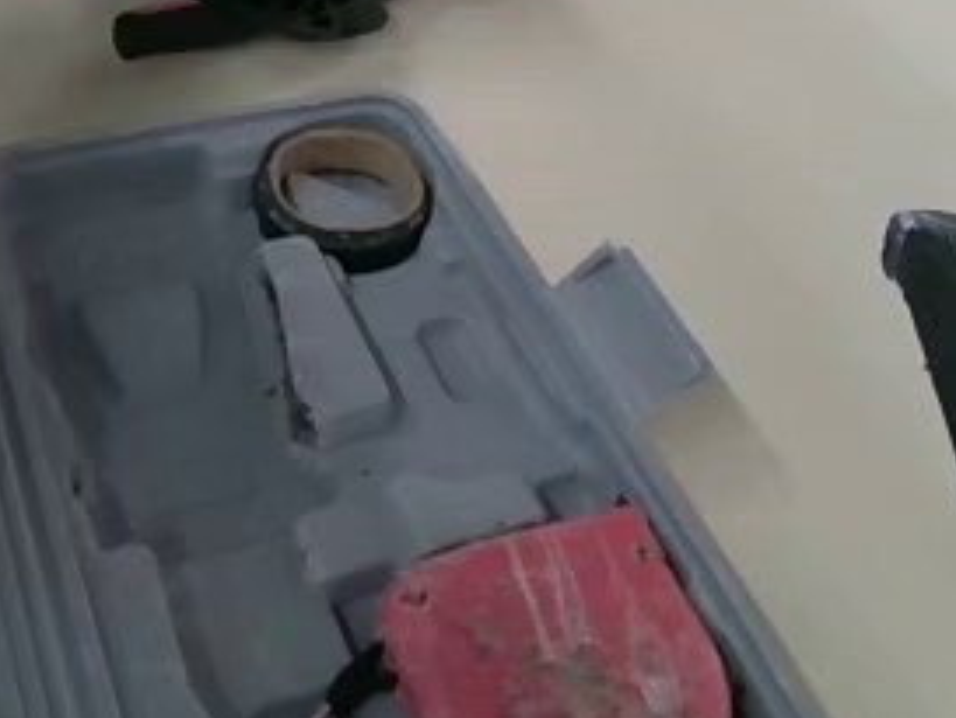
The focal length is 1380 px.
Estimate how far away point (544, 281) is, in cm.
32.4
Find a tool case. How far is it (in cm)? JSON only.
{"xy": [162, 562], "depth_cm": 26.0}
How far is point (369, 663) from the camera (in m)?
0.25
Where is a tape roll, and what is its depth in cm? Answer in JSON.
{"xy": [309, 152], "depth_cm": 35.3}
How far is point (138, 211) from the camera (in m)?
0.34
